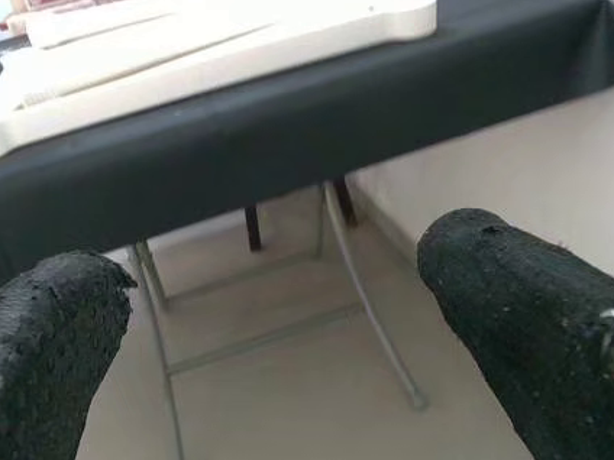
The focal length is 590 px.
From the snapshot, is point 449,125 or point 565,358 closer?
point 565,358

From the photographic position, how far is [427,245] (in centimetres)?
10.2

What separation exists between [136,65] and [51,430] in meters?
0.591

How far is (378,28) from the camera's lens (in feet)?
2.098

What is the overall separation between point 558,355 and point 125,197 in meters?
0.541

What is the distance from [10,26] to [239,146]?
47.44 inches

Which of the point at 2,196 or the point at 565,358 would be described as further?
the point at 2,196

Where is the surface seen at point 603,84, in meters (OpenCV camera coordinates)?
(0.308, -0.152, 0.631)

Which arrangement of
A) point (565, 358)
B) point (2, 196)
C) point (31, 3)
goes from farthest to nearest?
point (31, 3), point (2, 196), point (565, 358)

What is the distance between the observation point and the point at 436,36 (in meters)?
0.631

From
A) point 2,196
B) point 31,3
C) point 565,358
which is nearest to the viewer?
point 565,358

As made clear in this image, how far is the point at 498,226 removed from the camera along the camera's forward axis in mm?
92

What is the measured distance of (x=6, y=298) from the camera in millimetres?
75

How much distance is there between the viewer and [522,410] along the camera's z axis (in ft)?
0.277

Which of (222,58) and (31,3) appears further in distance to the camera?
(31,3)

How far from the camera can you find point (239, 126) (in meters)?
0.575

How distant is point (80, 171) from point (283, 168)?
7.94 inches

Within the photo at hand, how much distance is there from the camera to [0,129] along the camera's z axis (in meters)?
0.562

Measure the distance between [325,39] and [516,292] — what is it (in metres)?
0.587

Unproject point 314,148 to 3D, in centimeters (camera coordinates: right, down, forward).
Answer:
(0.8, -8.5, 60.8)

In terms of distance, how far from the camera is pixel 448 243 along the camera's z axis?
0.096 meters

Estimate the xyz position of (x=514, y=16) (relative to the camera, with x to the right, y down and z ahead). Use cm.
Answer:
(22.2, -22.9, 63.8)

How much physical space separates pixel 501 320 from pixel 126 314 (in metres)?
0.061
